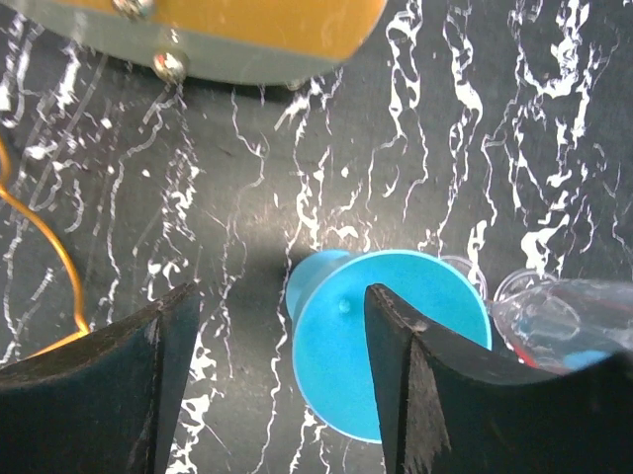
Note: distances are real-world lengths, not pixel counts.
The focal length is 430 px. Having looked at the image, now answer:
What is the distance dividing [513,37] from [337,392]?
13.22 inches

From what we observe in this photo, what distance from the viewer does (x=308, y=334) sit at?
0.18m

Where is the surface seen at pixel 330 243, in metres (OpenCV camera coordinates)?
(0.011, 0.005, 0.344)

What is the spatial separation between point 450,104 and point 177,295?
303mm

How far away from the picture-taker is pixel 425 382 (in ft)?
0.27

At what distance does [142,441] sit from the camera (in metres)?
0.09

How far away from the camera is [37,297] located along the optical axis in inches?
12.48

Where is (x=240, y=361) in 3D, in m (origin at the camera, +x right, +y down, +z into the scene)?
(-0.060, 0.098, 0.335)

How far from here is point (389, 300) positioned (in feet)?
0.40

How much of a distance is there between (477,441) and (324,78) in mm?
325

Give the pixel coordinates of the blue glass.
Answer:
[331,346]

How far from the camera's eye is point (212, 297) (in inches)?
13.09

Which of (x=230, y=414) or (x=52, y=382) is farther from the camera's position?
(x=230, y=414)

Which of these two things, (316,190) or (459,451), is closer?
(459,451)

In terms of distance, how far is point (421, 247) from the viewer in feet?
1.16

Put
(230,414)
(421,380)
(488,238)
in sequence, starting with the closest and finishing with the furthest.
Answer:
(421,380) < (230,414) < (488,238)

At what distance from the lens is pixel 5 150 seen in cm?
30.7

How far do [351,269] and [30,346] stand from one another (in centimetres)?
27.9
